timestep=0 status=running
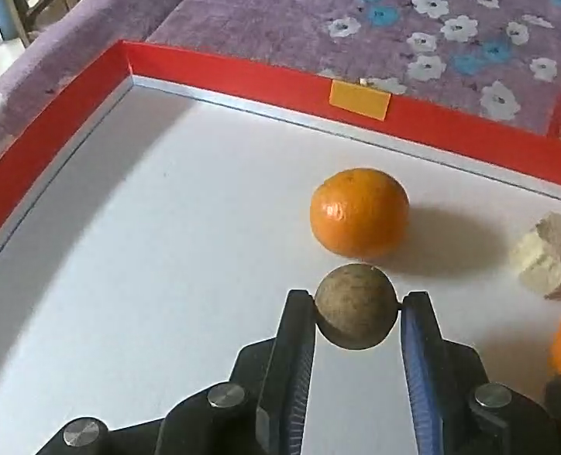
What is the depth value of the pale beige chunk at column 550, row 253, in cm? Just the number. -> 14.4
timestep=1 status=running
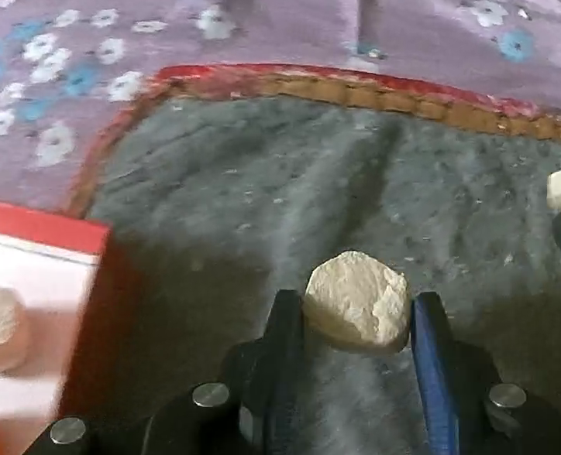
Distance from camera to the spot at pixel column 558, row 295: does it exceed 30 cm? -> No.
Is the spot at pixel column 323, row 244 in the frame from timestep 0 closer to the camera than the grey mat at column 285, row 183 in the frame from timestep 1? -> Yes.
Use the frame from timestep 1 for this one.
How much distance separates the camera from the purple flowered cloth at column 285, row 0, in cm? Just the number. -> 26.1
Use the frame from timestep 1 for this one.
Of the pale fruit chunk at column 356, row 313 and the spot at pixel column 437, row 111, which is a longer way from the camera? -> spot at pixel column 437, row 111
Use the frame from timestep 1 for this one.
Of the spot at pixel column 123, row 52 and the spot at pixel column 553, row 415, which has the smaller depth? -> spot at pixel column 553, row 415
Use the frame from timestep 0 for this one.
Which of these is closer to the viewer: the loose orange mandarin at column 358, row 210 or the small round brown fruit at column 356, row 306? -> small round brown fruit
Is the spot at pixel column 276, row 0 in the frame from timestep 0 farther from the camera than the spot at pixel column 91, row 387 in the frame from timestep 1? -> Yes.
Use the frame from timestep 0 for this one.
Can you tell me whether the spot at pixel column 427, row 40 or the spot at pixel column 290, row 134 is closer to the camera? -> spot at pixel column 290, row 134
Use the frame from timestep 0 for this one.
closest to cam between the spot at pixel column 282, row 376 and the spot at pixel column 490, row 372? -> spot at pixel column 282, row 376
